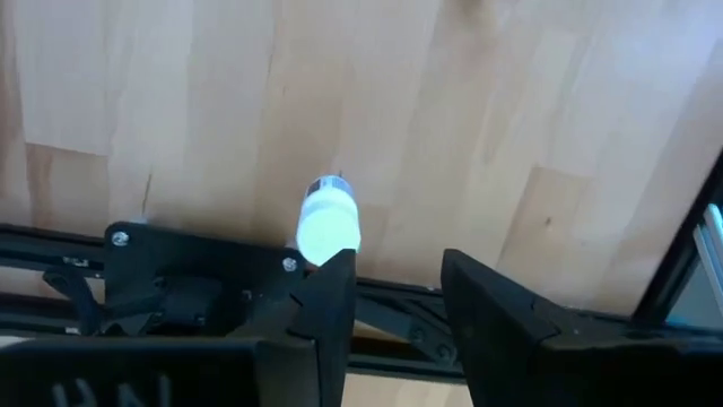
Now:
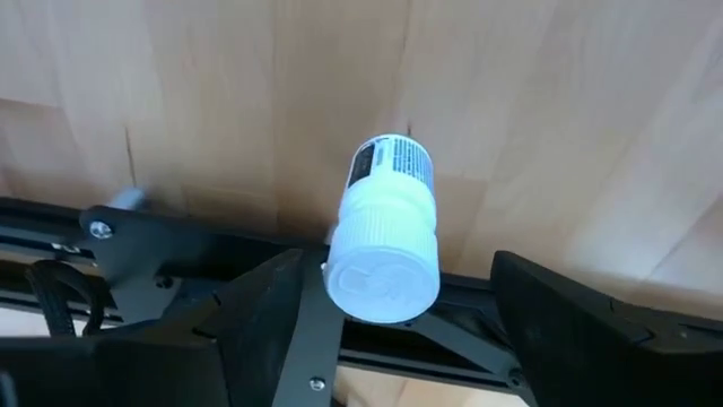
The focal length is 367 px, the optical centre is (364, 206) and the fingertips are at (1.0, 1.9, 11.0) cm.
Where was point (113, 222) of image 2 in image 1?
[130, 232]
